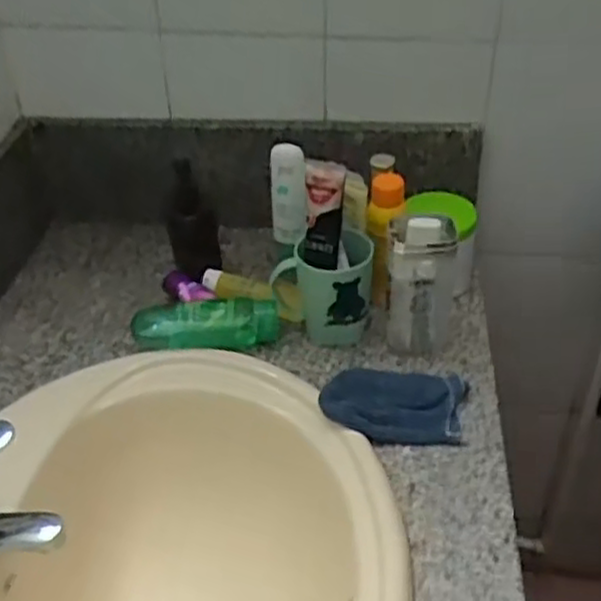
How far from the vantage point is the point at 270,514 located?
0.75 m

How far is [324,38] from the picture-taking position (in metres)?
0.88

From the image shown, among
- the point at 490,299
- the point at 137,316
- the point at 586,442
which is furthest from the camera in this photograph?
the point at 586,442

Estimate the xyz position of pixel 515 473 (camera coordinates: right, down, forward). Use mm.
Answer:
(368, 296, 1317)

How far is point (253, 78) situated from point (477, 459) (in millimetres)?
504

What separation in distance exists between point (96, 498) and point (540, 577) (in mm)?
1010

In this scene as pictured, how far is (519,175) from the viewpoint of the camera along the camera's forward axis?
87.8cm

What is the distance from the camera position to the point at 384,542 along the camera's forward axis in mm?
669

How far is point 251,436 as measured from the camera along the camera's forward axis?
76.7 centimetres

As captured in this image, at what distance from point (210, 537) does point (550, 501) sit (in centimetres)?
81.1

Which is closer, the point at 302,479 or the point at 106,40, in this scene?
the point at 302,479

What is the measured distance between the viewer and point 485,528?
0.67m

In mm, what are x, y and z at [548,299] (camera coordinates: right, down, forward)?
(362, -1, 1117)

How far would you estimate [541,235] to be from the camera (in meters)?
1.00

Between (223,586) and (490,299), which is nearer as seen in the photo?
(223,586)

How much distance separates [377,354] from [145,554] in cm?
30.7

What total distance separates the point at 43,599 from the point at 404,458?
344mm

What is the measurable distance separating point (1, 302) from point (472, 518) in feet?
1.95

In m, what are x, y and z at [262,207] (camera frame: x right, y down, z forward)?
(-0.049, -0.120, 0.994)

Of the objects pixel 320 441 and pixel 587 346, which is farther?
pixel 587 346

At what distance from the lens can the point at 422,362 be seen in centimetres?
82.8

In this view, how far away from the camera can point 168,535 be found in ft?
2.41

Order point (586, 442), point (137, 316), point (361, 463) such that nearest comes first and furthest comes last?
point (361, 463) < point (137, 316) < point (586, 442)
